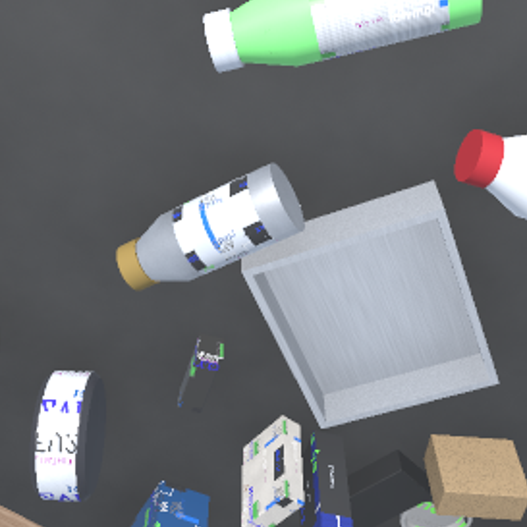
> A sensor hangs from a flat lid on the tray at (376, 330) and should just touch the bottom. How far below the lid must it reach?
26 millimetres.
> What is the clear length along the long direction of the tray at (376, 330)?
137 millimetres.
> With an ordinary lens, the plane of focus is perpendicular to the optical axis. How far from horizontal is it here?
37 degrees.
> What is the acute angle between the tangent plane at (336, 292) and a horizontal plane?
0 degrees.
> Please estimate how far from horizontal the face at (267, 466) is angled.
90 degrees.
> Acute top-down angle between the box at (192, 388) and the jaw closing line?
73 degrees.
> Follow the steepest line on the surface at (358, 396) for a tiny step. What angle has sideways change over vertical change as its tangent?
1 degree.
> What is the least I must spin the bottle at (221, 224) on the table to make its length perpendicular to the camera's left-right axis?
62 degrees.
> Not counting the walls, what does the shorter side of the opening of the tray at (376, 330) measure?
113 millimetres.
